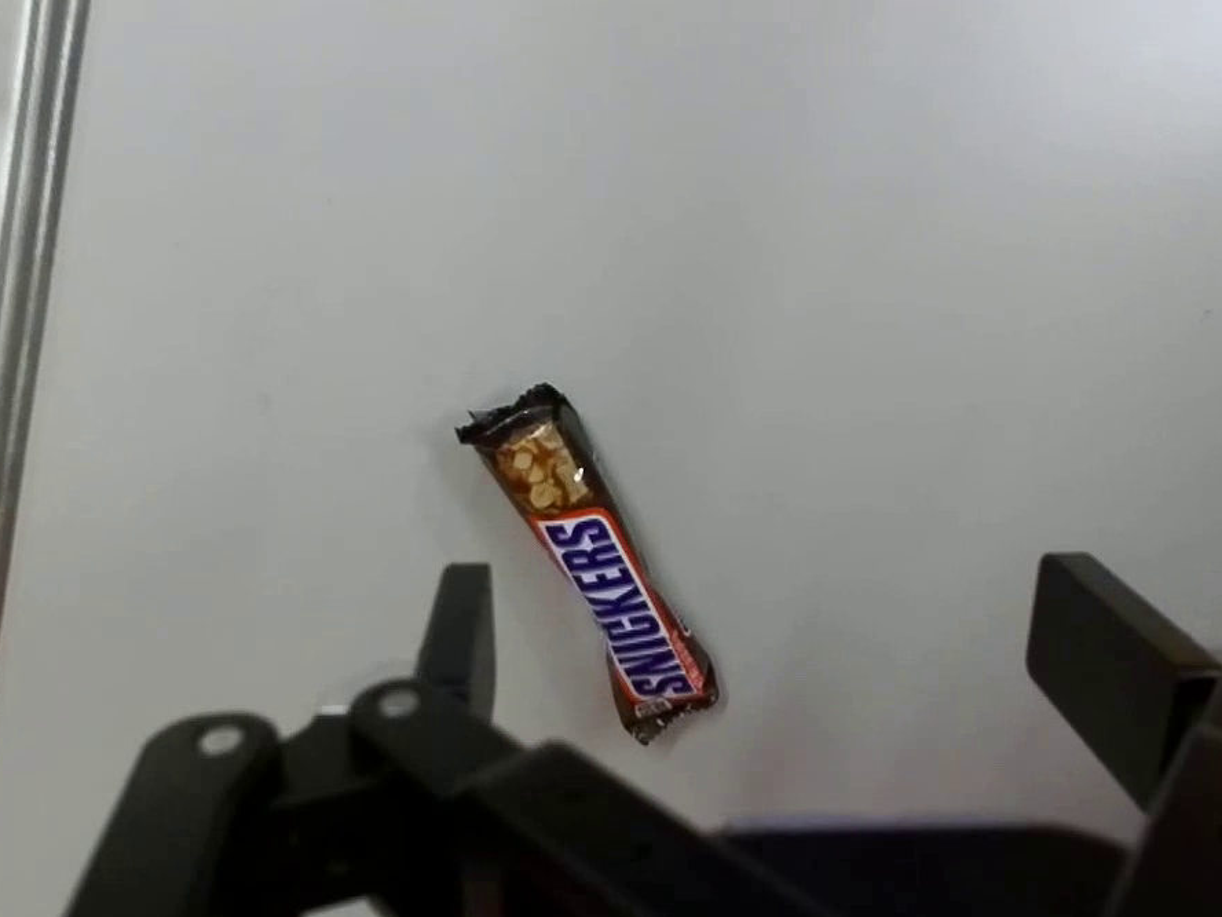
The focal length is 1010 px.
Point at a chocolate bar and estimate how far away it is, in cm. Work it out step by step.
Position in the image: (603, 578)
Endpoints: (505, 403), (683, 715)
Size in pixels = sqrt((683 - 505)^2 + (715 - 403)^2) = 359 px
Real size: about 12.3 cm
Depth = focal length * real size / size in pixels = 1010 * 12.3 / 359 = 34.6 cm
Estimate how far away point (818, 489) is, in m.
0.34
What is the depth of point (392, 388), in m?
0.32
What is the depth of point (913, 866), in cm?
9.1
